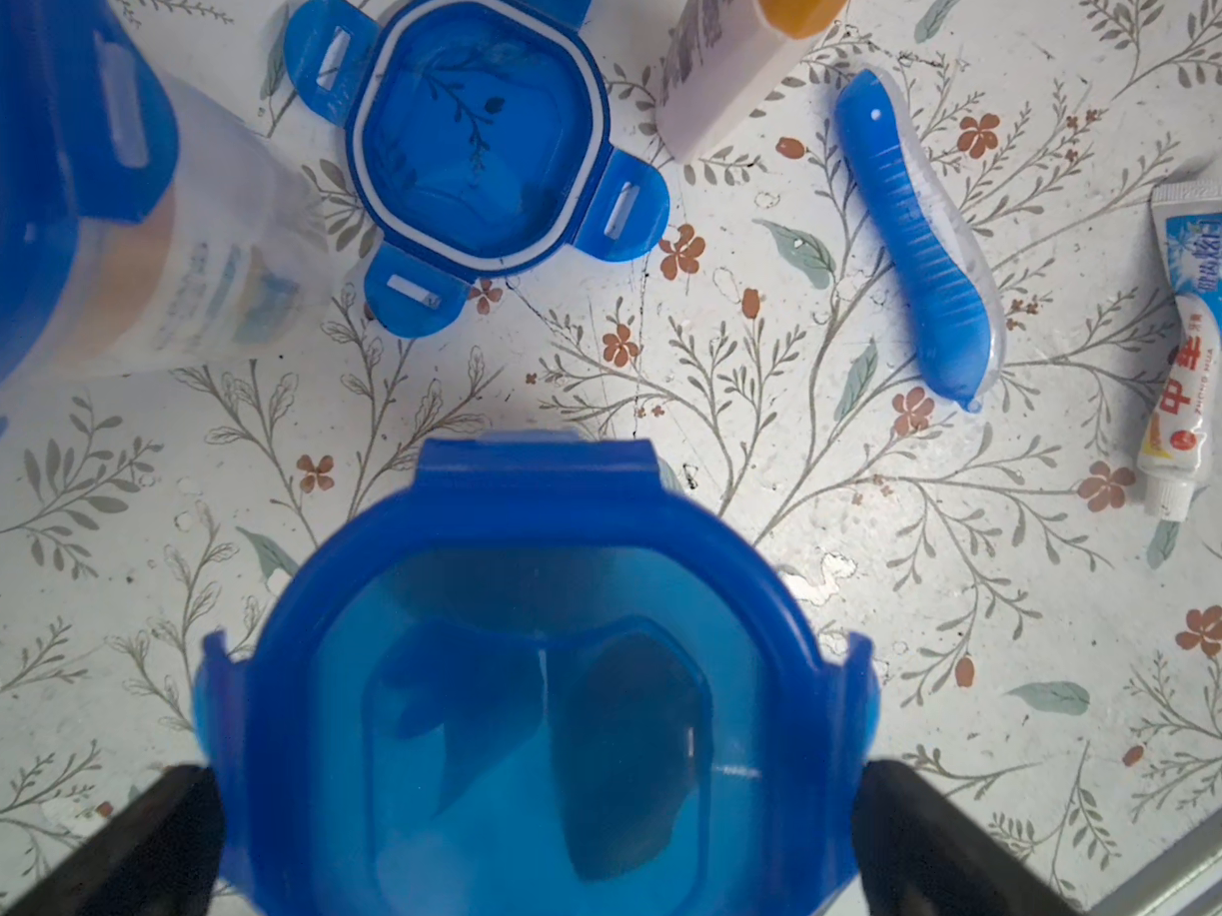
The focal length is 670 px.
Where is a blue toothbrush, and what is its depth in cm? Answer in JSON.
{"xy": [915, 239], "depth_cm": 21.6}
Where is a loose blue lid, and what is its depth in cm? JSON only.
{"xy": [475, 136], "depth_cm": 22.1}
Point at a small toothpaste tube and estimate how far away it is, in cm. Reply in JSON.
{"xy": [1196, 322], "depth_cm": 21.7}
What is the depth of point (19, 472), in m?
0.237
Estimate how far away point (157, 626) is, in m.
0.242
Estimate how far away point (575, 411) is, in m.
0.232
